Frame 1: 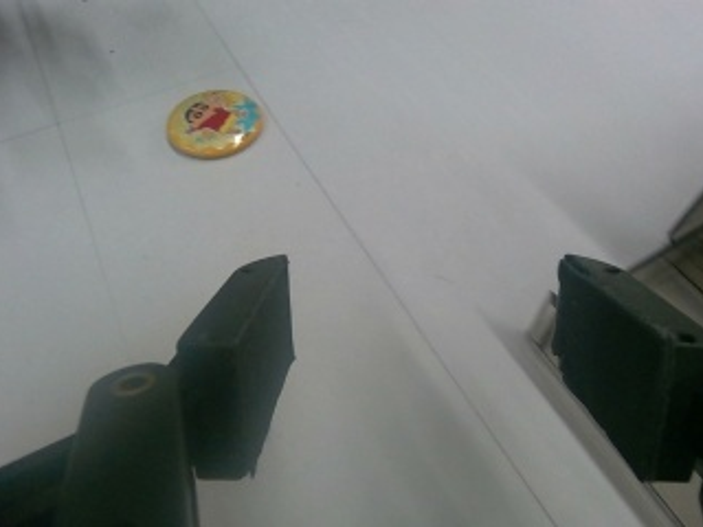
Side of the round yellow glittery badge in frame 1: left.
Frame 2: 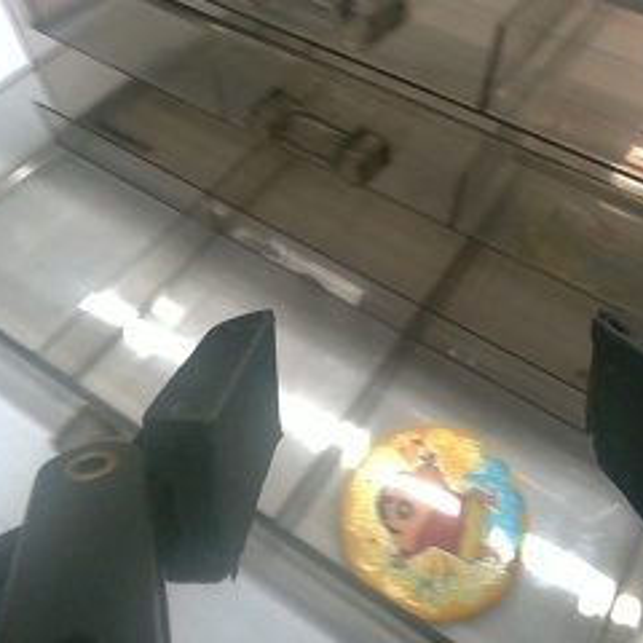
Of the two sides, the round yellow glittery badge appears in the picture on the right.
